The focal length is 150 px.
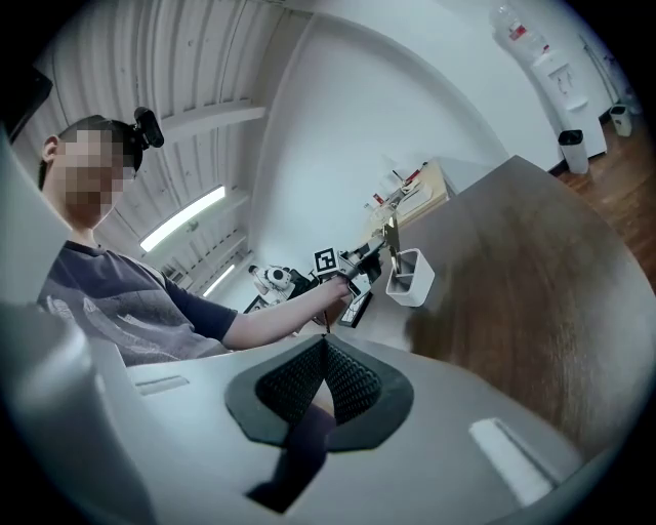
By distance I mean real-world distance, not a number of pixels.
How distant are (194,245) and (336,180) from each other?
305.3 centimetres

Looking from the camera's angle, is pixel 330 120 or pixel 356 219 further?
pixel 356 219

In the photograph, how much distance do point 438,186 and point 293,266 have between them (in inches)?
140.50

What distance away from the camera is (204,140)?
133.4 cm

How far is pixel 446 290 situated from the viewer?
30.3 cm

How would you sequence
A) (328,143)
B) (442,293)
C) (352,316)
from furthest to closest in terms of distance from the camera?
1. (328,143)
2. (352,316)
3. (442,293)

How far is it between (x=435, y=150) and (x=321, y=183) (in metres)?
1.399

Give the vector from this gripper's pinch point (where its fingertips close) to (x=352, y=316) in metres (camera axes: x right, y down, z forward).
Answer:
(0.103, 0.150, 0.431)

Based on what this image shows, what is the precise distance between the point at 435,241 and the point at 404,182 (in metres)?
1.084

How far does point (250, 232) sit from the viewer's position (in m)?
3.804

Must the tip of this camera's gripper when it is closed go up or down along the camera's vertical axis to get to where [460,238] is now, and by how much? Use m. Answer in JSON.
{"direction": "up", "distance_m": 0.116}

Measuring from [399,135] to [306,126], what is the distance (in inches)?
41.10

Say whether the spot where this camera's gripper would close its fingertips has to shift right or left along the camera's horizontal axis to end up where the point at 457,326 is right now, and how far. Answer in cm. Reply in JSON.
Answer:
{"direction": "right", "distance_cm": 25.6}

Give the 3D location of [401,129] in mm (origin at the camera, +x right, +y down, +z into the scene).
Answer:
(722, -1243, 1126)

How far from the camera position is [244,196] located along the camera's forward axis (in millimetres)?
2662

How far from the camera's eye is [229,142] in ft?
5.512

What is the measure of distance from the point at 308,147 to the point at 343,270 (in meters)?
1.961

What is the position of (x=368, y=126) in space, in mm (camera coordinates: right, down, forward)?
(433, -1345, 1242)

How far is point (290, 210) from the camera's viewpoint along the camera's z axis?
2.598 m

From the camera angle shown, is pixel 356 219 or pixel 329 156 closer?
pixel 329 156

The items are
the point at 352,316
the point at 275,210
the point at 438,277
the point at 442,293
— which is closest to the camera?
the point at 442,293

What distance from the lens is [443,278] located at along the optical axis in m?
0.333

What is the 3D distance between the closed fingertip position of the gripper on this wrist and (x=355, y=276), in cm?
25.9

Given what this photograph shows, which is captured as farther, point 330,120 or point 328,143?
point 328,143

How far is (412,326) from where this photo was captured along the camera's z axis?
1.046 ft

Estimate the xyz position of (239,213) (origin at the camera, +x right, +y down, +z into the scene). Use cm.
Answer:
(-207.7, -112.3, 337.9)

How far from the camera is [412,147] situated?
3.903 ft
